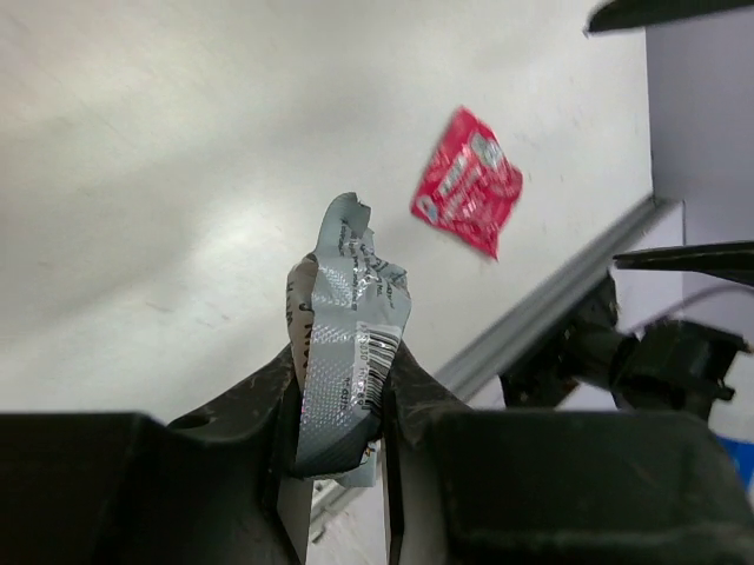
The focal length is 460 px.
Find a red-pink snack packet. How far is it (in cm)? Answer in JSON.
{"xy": [469, 187], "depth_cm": 34.7}
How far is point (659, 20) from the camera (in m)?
0.141
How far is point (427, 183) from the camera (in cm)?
33.3
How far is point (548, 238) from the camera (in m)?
0.441
